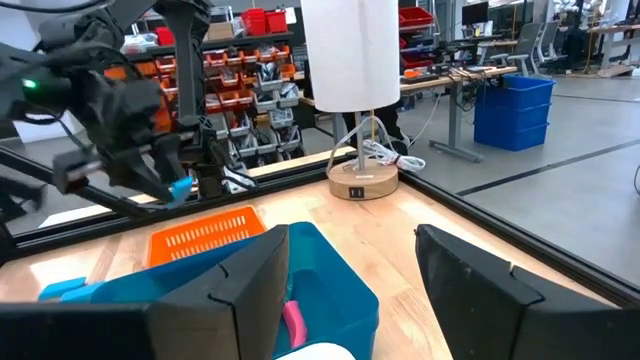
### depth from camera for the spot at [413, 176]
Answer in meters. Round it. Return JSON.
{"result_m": 0.6}

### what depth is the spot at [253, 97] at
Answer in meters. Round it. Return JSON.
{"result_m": 2.2}

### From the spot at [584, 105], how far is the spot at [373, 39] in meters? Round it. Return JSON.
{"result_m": 5.1}

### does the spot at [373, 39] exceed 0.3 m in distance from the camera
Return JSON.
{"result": true}

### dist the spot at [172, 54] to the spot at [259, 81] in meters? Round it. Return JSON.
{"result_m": 0.6}

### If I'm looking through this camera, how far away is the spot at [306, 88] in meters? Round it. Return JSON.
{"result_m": 2.3}

